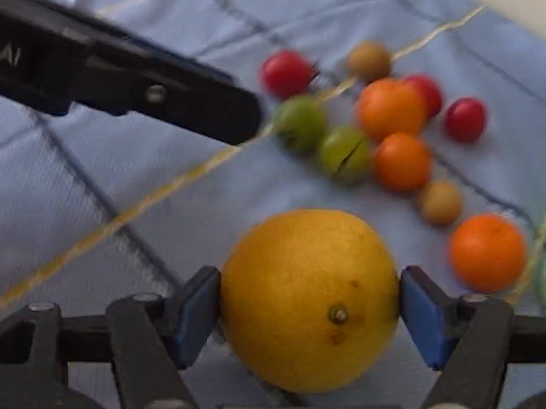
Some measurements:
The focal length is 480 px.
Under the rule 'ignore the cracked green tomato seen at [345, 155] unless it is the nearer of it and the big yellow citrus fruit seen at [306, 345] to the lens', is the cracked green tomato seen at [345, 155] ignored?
Yes.
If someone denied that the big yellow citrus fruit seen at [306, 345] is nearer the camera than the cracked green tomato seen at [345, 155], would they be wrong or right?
Wrong.
